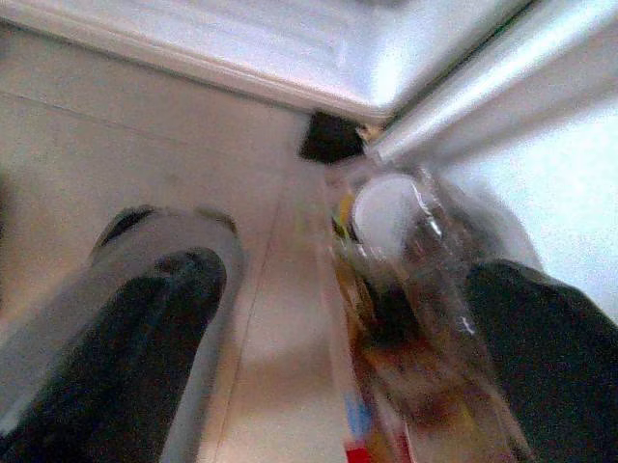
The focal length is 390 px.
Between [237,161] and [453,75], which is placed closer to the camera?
[453,75]

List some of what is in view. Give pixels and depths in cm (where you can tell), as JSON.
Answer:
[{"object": "tiled floor", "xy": [117, 164], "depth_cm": 52.7}, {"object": "clear lidded jar", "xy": [406, 251]}]

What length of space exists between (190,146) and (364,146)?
239 mm

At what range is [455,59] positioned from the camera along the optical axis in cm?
30.2

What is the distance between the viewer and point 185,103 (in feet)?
1.76

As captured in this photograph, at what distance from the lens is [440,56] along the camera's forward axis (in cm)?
31.8

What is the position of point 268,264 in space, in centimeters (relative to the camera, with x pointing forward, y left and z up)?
(57.5, 5.9, -5.5)

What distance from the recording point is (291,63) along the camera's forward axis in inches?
17.64

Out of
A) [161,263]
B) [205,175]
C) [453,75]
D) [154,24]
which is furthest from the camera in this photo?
[205,175]

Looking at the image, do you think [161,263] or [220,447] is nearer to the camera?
[161,263]

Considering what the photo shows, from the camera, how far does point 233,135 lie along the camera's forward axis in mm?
549

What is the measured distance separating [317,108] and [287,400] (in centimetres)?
42.1

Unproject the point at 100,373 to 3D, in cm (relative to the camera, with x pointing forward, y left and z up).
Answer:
(5.9, 3.1, -2.2)

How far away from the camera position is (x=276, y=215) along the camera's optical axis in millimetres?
568

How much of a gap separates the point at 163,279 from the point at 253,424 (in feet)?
1.90

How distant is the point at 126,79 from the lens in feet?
1.72

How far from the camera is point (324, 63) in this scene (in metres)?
0.46

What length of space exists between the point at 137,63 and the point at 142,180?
15.8 centimetres
